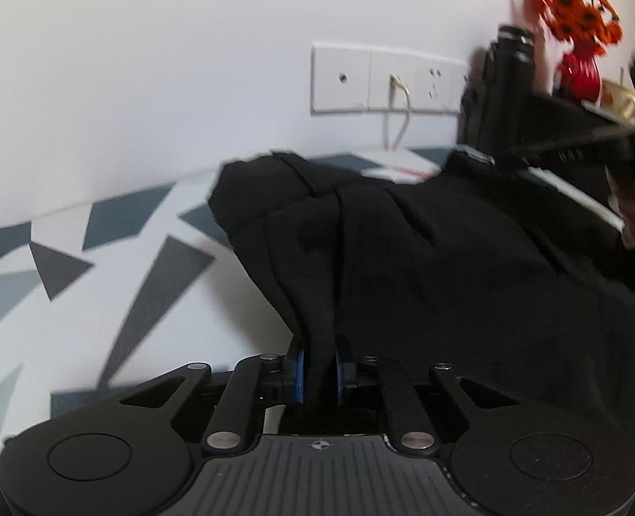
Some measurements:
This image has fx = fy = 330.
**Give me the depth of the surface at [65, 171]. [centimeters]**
30 cm

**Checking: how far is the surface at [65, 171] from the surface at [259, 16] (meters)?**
0.30 m

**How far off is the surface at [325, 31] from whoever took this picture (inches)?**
14 in

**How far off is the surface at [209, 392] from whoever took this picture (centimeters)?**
9 cm

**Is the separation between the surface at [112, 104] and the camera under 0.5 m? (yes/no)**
yes

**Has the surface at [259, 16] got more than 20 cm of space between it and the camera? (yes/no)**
yes

